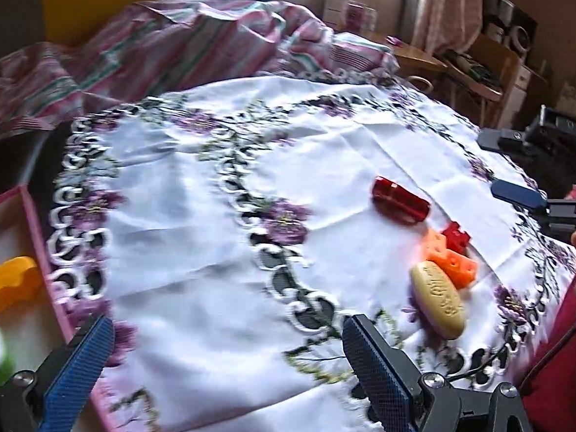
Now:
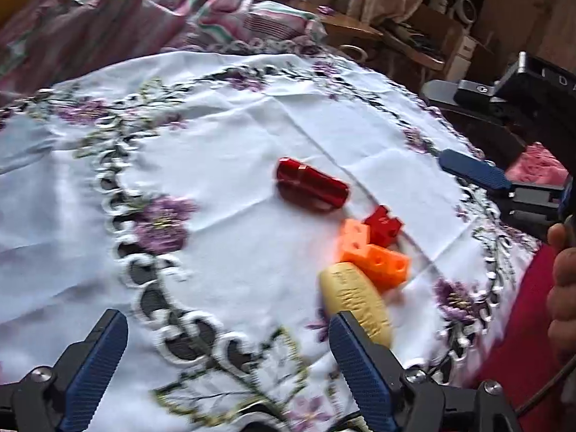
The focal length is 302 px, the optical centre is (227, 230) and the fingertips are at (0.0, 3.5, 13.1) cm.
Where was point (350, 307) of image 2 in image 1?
[436, 293]
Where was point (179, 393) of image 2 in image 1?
[306, 355]
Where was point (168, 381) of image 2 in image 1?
[297, 345]
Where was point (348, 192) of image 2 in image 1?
[429, 209]
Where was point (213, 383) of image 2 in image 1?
[332, 348]
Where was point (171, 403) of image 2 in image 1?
[299, 363]
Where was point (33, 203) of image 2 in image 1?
[161, 194]
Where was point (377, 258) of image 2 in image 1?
[452, 260]
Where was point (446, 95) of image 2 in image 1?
[491, 141]
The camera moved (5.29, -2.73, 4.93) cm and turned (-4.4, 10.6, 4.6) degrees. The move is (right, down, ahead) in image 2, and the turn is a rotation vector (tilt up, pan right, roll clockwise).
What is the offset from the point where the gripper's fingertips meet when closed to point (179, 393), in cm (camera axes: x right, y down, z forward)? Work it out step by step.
Match in image 1: (306, 355)
Lens distortion: too large to triangulate
Depth by eye ≈ 15.9 cm
Right of the camera ≈ -2.8 cm
Down from the camera ≈ 9.7 cm
From the fingertips = (right, down, depth) - fingertips = (-2.8, 9.7, 15.9) - (0.0, 3.5, 13.1) = (-2.8, 6.2, 2.8) cm
If I closed now, would that point be between the fingertips? no
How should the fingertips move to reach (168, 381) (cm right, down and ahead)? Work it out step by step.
Match in image 1: (297, 345)
Lens distortion: too large to triangulate
Depth by eye ≈ 16.3 cm
Right of the camera ≈ -3.6 cm
Down from the camera ≈ 9.1 cm
From the fingertips = (right, down, depth) - fingertips = (-3.6, 9.1, 16.3) - (0.0, 3.5, 13.1) = (-3.6, 5.6, 3.2) cm
If I closed now, would that point be between the fingertips? no
